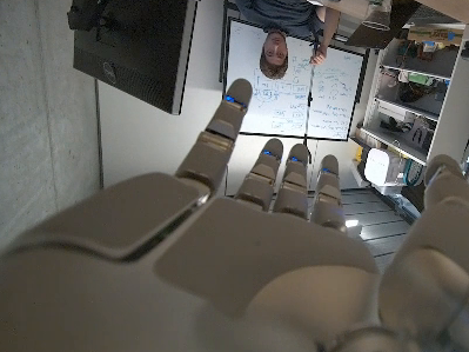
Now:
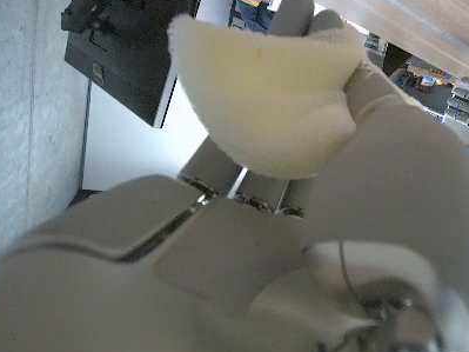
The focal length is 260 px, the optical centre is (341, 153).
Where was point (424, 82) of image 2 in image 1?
[427, 49]
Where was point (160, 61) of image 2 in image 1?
[170, 47]
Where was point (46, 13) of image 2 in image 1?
[48, 26]
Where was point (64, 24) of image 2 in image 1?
[71, 22]
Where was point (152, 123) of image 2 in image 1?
[170, 109]
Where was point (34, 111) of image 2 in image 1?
[51, 125]
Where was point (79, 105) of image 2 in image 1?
[90, 118]
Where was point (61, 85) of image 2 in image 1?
[72, 98]
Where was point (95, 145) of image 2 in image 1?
[111, 155]
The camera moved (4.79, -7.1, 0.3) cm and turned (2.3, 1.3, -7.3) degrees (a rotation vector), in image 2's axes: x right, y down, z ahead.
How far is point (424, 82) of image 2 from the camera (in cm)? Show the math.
In image 1: (427, 49)
Lens distortion: small, but non-square pixels can throw off triangulation
Depth ≈ 227.2 cm
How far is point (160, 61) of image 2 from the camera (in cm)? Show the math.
In image 1: (170, 47)
Lens distortion: small, but non-square pixels can throw off triangulation
Depth ≈ 74.1 cm
